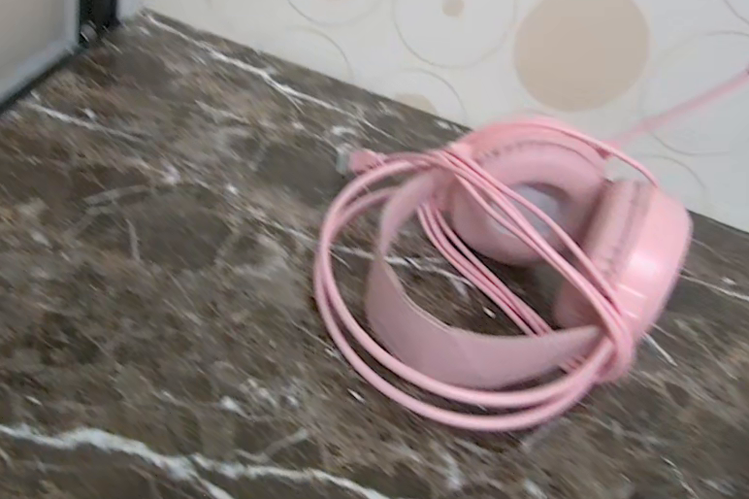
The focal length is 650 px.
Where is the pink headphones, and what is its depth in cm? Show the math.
Location: (511, 194)
Opposite edges: (332, 205), (646, 331)
Span in pixels = √((646 - 332)² + (331 - 205)²) = 338 px
Actual span ≈ 19.6 cm
Distance from the camera = focal length · actual span / span in pixels = 650 · 19.6 / 338 = 37.7 cm
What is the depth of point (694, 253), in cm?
53.1
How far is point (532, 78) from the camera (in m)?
0.577
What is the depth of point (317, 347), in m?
0.372
